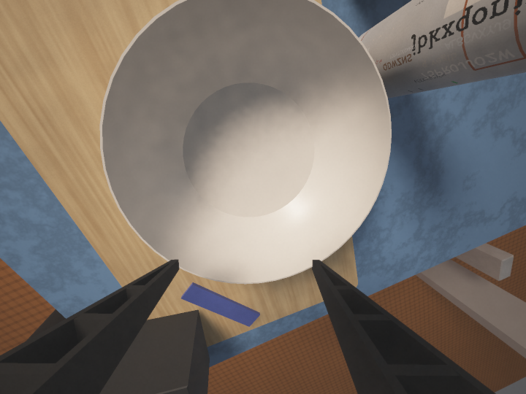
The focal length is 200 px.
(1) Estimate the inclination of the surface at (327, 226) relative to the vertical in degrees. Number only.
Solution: 19
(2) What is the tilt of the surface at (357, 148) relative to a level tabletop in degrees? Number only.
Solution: 64
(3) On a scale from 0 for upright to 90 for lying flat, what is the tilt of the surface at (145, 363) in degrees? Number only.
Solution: 0
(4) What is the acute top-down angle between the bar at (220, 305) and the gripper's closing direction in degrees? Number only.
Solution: 39
